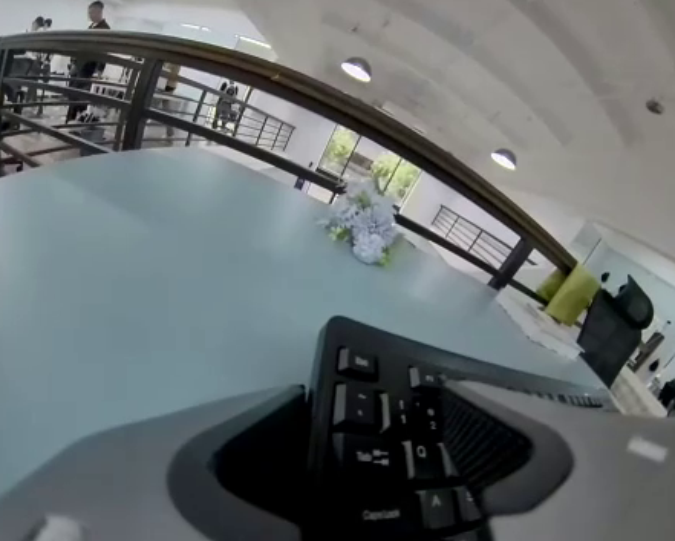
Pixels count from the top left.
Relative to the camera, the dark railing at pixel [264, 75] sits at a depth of 497 millimeters.
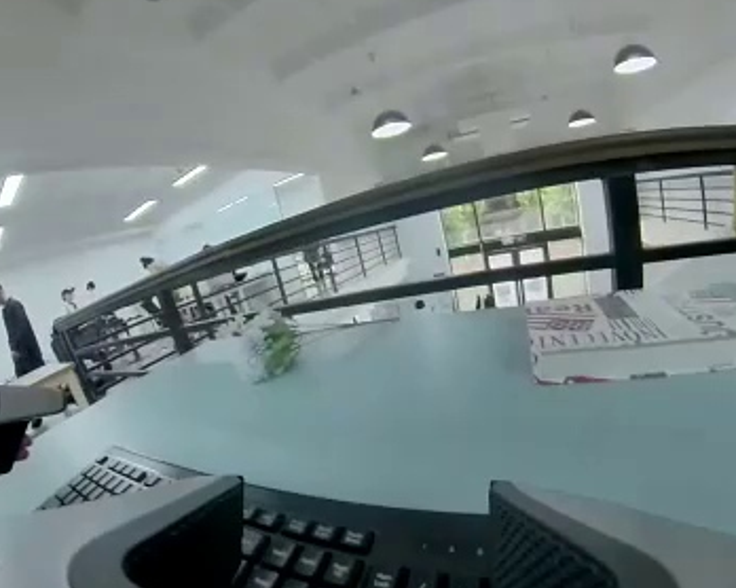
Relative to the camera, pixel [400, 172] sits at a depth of 7037 millimeters.
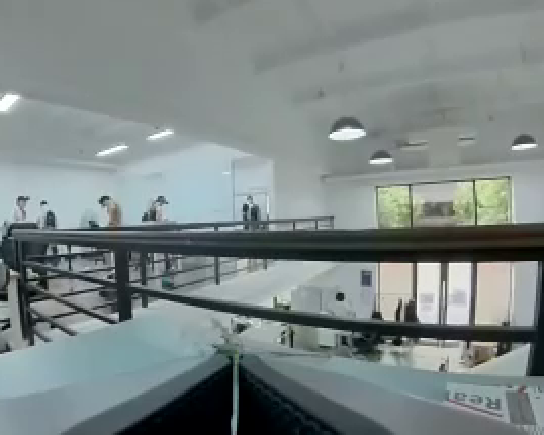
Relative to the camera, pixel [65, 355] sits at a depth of 573 millimeters.
